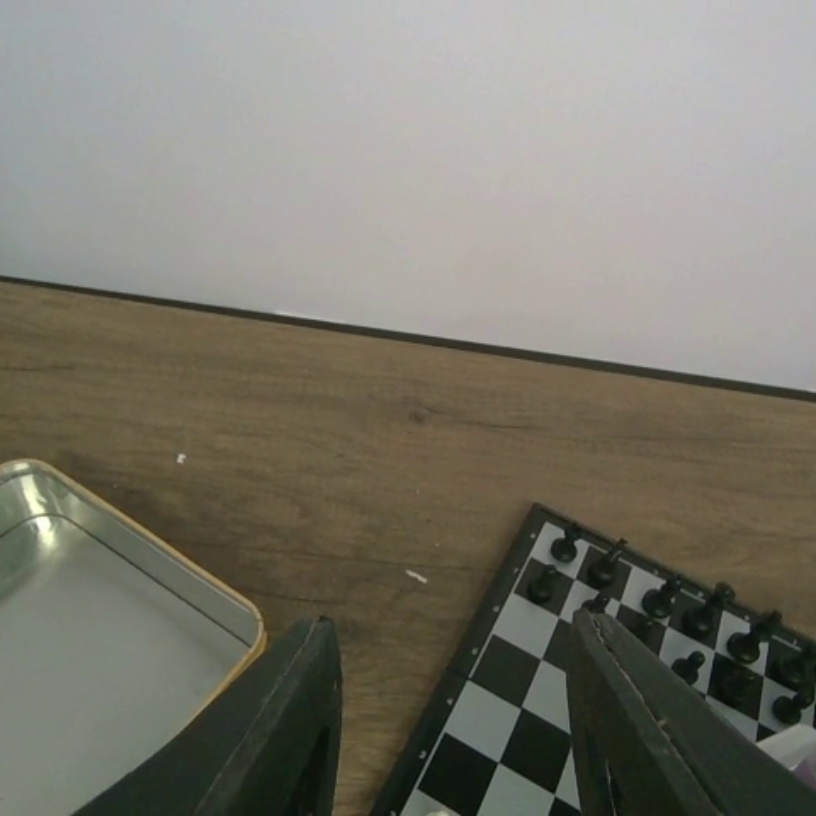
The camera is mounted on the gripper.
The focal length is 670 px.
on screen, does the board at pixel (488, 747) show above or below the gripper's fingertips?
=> below
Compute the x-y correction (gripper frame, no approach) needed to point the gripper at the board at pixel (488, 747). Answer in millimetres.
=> 18 millimetres to the right and 231 millimetres down
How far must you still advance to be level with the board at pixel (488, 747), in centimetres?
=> 16.9 centimetres
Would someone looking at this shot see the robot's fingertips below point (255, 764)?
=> no
